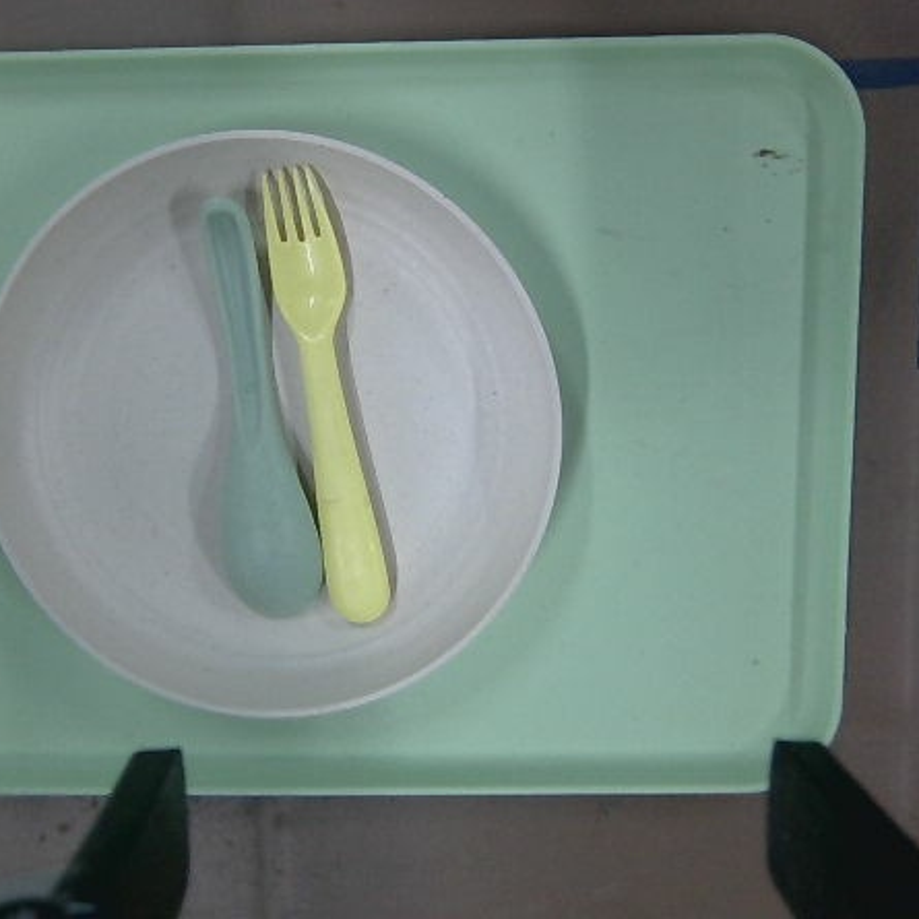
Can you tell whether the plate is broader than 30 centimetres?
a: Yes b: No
b

